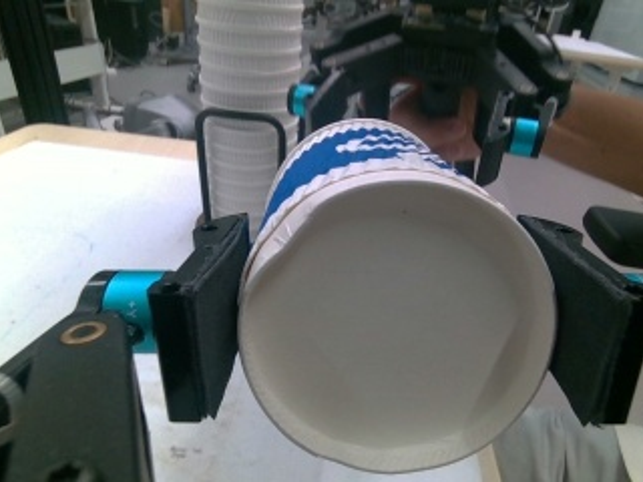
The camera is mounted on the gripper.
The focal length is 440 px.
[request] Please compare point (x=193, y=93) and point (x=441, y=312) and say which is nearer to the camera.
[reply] point (x=441, y=312)
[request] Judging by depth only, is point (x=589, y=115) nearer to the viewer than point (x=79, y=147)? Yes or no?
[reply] Yes
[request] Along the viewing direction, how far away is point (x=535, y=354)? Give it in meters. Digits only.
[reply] 0.075
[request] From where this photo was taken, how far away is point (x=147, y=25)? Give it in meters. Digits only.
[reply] 3.935
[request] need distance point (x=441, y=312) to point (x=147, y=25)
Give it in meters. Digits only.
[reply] 4.592
